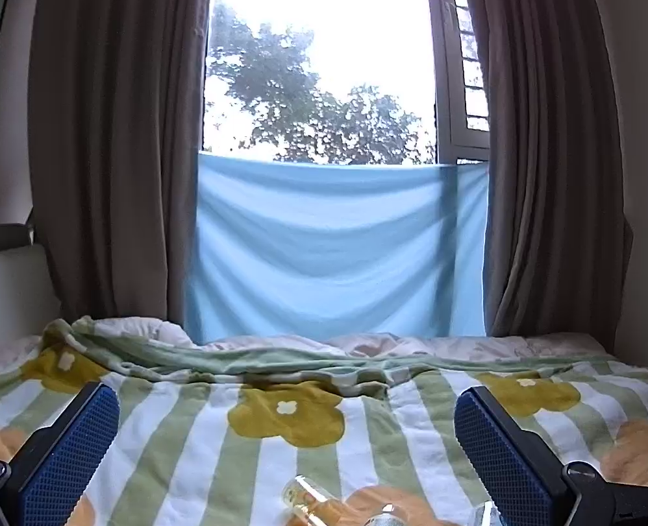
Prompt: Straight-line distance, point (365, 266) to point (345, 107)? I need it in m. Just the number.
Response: 0.60

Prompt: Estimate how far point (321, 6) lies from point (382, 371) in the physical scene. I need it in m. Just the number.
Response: 1.39

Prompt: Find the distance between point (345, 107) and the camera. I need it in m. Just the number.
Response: 1.44

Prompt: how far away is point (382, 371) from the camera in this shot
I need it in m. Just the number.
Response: 0.95

